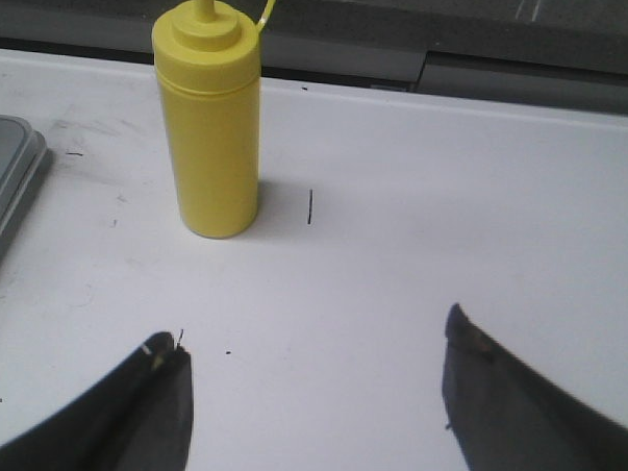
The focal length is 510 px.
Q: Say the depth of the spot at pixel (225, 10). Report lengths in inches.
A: 11.3 inches, roughly.
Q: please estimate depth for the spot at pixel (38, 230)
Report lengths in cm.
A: Around 38.8 centimetres.
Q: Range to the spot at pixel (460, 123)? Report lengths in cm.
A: Around 51.6 centimetres.
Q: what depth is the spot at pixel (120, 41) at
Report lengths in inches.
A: It's about 19.8 inches away.
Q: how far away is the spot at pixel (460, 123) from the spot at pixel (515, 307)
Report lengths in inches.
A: That's roughly 8.1 inches.
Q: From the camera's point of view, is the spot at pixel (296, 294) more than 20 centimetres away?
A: yes
